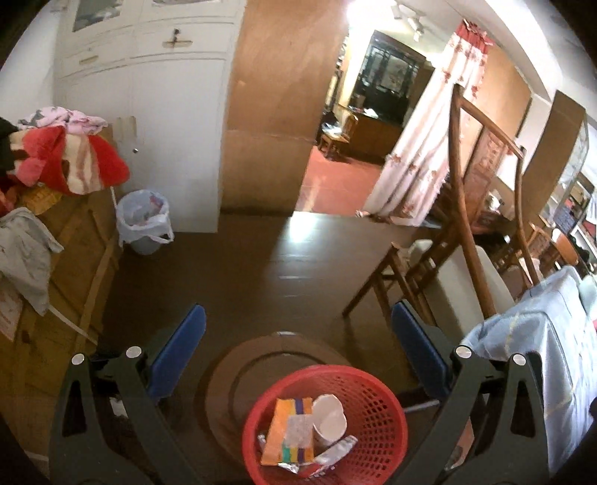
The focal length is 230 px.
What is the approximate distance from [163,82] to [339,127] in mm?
3013

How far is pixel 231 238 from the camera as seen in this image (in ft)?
3.90

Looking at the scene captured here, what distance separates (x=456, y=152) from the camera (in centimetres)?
44.9

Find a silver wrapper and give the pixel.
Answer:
(335, 453)

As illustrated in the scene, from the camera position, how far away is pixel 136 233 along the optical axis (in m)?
0.77

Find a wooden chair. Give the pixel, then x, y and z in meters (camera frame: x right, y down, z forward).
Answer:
[428, 269], at (0.350, 0.081, 0.547)

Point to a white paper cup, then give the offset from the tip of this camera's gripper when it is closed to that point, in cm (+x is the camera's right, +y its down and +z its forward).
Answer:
[330,414], offset (4.4, 20.8, 11.7)

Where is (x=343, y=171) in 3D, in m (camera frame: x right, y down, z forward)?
(0.527, -0.806, 2.610)

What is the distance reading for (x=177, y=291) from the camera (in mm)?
861

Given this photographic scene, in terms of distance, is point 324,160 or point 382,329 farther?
point 324,160

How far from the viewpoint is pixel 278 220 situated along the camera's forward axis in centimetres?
142.0

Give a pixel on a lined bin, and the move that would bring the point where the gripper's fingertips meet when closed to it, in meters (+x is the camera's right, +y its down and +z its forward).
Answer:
[143, 223], offset (-0.633, -0.098, 0.654)

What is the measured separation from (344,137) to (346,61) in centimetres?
137.3

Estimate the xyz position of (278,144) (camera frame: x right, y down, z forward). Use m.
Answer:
(-0.119, -0.550, 1.262)

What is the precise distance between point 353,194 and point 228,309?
1729mm

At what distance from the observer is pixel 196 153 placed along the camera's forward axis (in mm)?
846

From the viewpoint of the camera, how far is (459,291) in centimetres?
52.2

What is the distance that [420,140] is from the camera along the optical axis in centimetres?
142.1

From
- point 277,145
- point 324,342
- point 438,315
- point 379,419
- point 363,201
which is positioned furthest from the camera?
point 363,201

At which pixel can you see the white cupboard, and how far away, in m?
(168,111), 0.672 m

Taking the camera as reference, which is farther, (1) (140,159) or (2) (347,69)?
(2) (347,69)

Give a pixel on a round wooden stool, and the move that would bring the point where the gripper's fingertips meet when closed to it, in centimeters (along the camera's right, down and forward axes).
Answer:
[238, 358], offset (-11.7, 19.8, 26.6)

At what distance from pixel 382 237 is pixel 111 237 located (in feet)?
5.28
